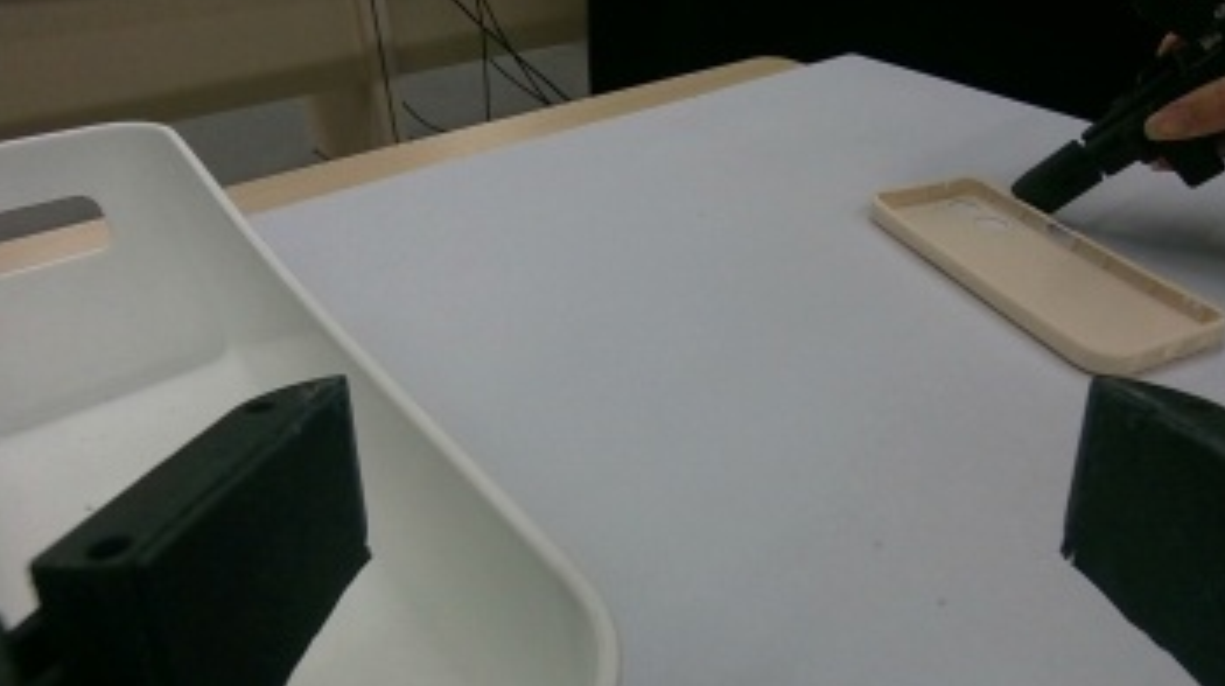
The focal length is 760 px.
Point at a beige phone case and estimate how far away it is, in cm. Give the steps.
Location: (1104, 313)
Opposite edges: (883, 192), (1184, 356)
Span in pixels = sqrt((1184 - 883)^2 + (356 - 192)^2) = 343 px
Physical span ≈ 17.0 cm
Distance = focal length * physical span / span in pixels = 760 * 17.0 / 343 = 37.7 cm
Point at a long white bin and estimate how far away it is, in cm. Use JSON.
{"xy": [89, 355], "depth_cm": 27.8}
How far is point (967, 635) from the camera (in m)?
0.215
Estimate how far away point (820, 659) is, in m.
0.208
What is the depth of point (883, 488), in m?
0.260
